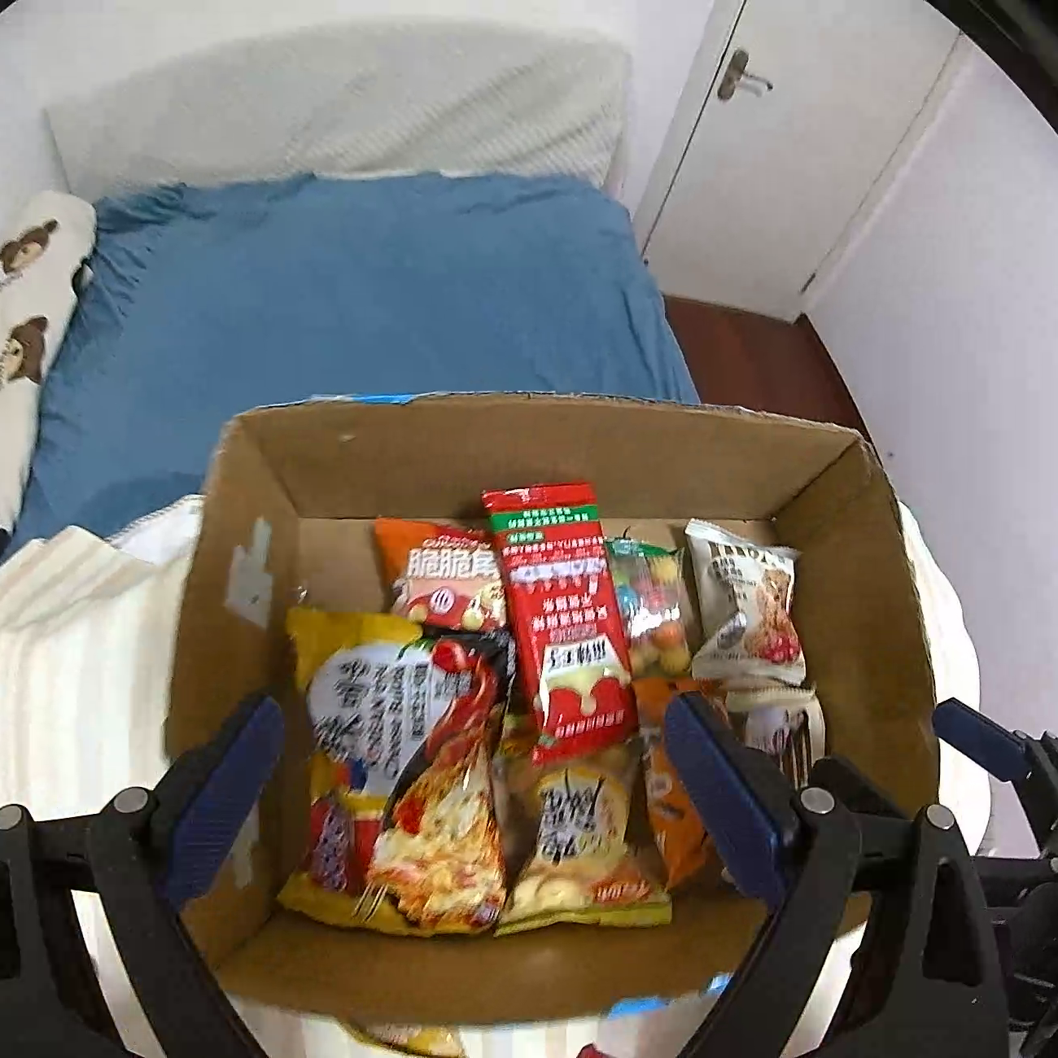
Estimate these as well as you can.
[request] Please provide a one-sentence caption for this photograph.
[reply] An open cardboard box of assorted packaged snacks stands in front of a bed, with a gripper's jaws in the foreground.
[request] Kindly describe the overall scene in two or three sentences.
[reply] The photograph shows a bedroom with pale walls, a white door and a bed covered in blue fabric. In the foreground, an open box holds several colourful food packets. Black gripper parts with dark blue pads extend into view from the lower edge.
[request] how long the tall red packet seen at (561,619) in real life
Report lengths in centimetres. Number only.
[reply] 13
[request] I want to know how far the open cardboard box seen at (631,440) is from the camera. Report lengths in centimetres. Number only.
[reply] 22
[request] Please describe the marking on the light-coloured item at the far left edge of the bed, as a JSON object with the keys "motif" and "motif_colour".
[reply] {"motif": "cartoon-like figures", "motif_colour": "brown"}
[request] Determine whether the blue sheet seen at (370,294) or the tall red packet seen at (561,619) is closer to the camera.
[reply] tall red packet
